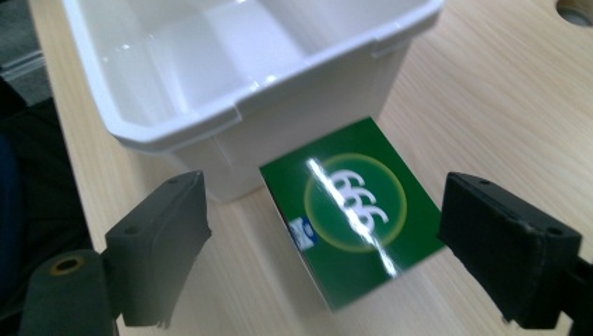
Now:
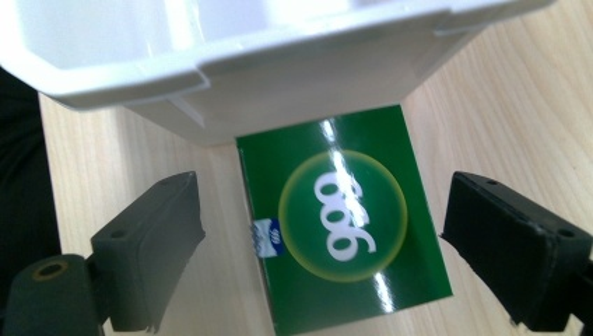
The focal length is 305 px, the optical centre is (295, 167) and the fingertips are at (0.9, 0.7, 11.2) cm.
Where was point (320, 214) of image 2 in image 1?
[338, 203]
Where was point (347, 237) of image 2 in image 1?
[364, 215]
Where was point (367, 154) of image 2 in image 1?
[361, 153]
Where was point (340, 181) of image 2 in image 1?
[347, 175]
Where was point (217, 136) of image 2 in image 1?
[240, 183]
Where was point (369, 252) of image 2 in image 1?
[384, 223]
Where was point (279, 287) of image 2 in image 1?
[322, 270]
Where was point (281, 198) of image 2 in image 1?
[305, 199]
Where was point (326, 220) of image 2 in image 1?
[344, 206]
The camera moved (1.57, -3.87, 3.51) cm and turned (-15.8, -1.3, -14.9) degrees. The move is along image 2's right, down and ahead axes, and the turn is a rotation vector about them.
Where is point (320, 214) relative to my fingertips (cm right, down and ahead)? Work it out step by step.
In image 1: (338, 203)
Lens distortion: small
Without the rotation = (338, 203) rotated by (15.8, 1.3, 14.9) degrees = (345, 130)
Parallax in y = 130 − 214 = -84 px
Pixels from centre = 130 − 167 = -37 px
Depth = (focal length × move down − pixels from centre × move ahead) ÷ parallax = (305 × (-3.87) − (-37) × 3.51) ÷ (-84) = (-1180.35 − (-129.87)) ÷ (-84) = -1050.48 ÷ (-84) = 12.5 cm
Right of the camera = (x − centre x) × depth ÷ focal length = (320 − 295) × 12.5 ÷ 305 = 1.0 cm
Down from the camera = (y − centre y) × depth ÷ focal length = (214 − 167) × 12.5 ÷ 305 = 1.9 cm
From the fingertips = (right, down, depth) − fingertips = (1.0, 1.9, 12.5) − (0.9, 0.7, 11.2) = (0.1, 1.2, 1.3) cm
Between the fingers? maybe
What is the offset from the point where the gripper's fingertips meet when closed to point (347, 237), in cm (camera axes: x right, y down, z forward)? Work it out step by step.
In image 1: (364, 215)
Lens distortion: small
Without the rotation = (364, 215) rotated by (15.8, 1.3, 14.9) degrees = (367, 148)
Parallax in y = 148 − 237 = -89 px
Pixels from centre = 148 − 167 = -19 px
Depth = (focal length × move down − pixels from centre × move ahead) ÷ parallax = (305 × (-3.87) − (-19) × 3.51) ÷ (-89) = (-1180.35 − (-66.69)) ÷ (-89) = -1113.66 ÷ (-89) = 12.5 cm
Right of the camera = (x − centre x) × depth ÷ focal length = (347 − 295) × 12.5 ÷ 305 = 2.1 cm
Down from the camera = (y − centre y) × depth ÷ focal length = (237 − 167) × 12.5 ÷ 305 = 2.9 cm
From the fingertips = (right, down, depth) − fingertips = (2.1, 2.9, 12.5) − (0.9, 0.7, 11.2) = (1.2, 2.2, 1.3) cm
Between the fingers? no
